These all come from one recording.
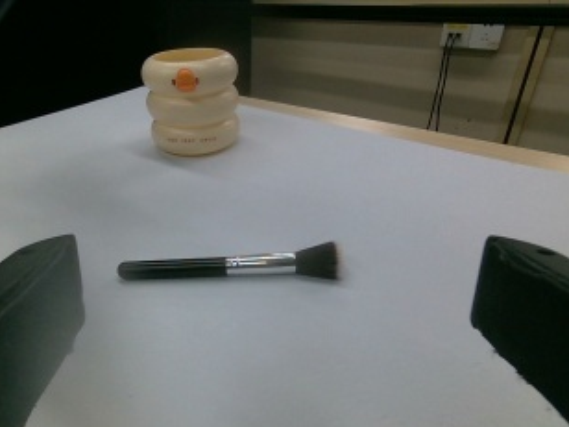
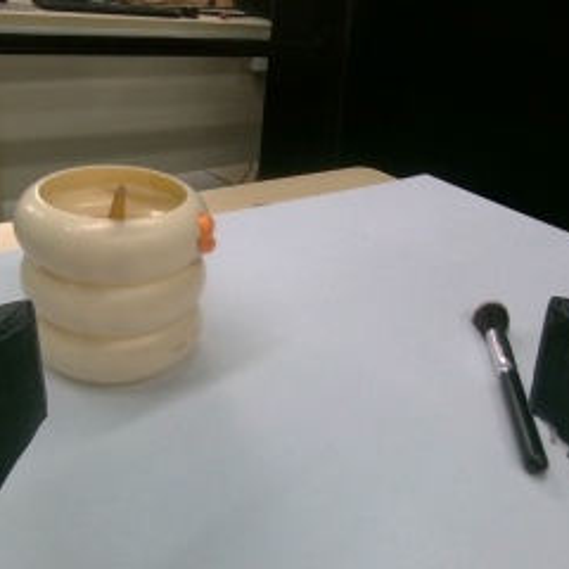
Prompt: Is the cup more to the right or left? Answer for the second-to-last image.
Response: left

